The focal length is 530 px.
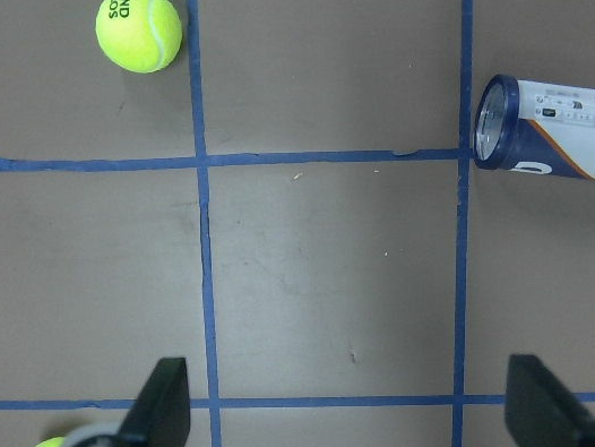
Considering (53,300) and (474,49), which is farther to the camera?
(53,300)

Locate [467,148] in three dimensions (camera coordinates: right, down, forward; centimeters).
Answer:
(15.5, -6.8, 48.0)

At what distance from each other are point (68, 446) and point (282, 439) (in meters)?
0.458

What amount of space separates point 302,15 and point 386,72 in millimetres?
89

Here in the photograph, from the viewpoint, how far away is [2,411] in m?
0.529

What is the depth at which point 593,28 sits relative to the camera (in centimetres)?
46.2

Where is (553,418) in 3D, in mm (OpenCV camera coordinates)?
(56, 42, 113)

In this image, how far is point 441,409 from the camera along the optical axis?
51.3cm

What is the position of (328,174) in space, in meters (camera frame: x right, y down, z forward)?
(0.029, -0.045, 0.486)

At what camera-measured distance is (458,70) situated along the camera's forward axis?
18.52 inches

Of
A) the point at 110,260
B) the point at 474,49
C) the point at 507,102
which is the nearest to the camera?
the point at 507,102

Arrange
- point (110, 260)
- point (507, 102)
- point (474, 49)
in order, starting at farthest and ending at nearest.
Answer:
point (110, 260) > point (474, 49) > point (507, 102)

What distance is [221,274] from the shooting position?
0.502 metres

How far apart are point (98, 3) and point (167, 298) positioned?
0.890 ft

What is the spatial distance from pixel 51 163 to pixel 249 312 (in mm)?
229

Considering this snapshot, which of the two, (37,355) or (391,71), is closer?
(391,71)

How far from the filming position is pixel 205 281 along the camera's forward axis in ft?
1.652

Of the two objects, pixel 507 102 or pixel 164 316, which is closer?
pixel 507 102

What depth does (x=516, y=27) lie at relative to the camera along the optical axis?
0.464m

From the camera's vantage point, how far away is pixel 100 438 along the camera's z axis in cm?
10.2

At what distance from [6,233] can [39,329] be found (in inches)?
3.83

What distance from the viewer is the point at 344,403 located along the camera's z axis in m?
0.516

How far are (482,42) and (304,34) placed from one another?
0.157m
